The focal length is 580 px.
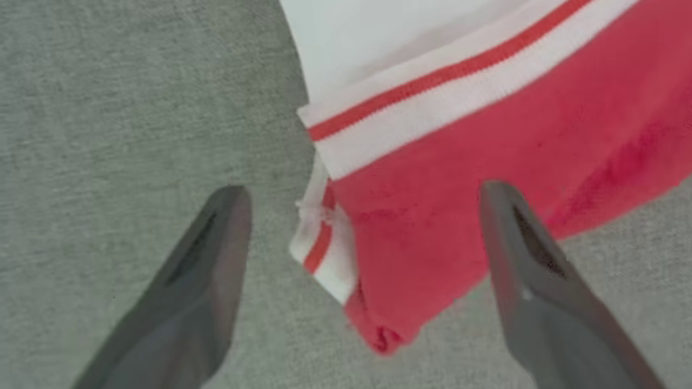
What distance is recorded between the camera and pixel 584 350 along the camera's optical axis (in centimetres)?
7.2

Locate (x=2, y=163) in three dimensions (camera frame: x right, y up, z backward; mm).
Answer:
(-83, 8, -144)

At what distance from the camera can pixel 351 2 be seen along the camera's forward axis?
0.125m

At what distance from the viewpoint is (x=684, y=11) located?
0.123 m

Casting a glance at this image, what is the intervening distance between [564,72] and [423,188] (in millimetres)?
41

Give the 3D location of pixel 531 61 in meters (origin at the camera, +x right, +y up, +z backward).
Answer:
(0.041, 0.029, -0.123)

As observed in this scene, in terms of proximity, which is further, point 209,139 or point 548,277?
point 209,139

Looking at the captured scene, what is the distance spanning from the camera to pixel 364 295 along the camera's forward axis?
0.138m

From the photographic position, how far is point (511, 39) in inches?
4.79

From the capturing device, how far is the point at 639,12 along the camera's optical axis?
0.400 feet

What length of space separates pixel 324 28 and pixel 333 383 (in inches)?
4.10

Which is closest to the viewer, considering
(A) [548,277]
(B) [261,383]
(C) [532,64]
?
(A) [548,277]

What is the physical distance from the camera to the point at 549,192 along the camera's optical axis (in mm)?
134

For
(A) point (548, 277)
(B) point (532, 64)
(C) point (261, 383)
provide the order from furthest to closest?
(C) point (261, 383) > (B) point (532, 64) > (A) point (548, 277)

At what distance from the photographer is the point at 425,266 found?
13.6 cm

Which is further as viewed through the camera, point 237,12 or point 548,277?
point 237,12

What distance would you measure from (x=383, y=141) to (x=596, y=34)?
0.053 meters

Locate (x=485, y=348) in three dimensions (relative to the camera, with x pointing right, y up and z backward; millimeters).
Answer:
(41, -45, -178)

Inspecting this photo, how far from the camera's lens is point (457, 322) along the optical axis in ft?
0.569

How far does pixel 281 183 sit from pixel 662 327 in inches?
5.00

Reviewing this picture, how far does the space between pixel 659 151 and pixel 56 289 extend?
155 mm

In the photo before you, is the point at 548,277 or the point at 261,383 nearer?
the point at 548,277

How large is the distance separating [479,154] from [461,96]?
0.046 ft
